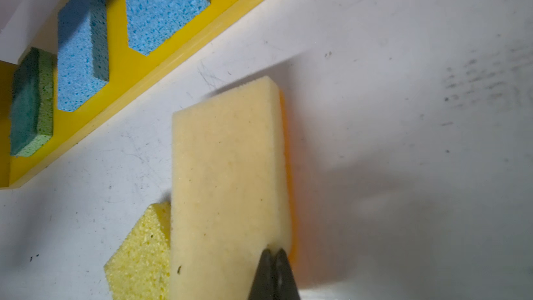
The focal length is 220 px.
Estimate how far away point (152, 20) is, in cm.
16.2
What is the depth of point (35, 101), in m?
0.259
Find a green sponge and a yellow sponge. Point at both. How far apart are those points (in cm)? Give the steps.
Green sponge: pixel (32, 85), depth ≈ 26.3 cm
Yellow sponge: pixel (137, 266), depth ≈ 16.0 cm
Gap across the image ≈ 24.2 cm
Depth gap = 26.3 − 16.0 = 10.3 cm
Straight-line distance = √(gap across the image² + depth gap²) = √(24.2² + 10.3²) = 26.3 cm
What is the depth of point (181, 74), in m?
0.183
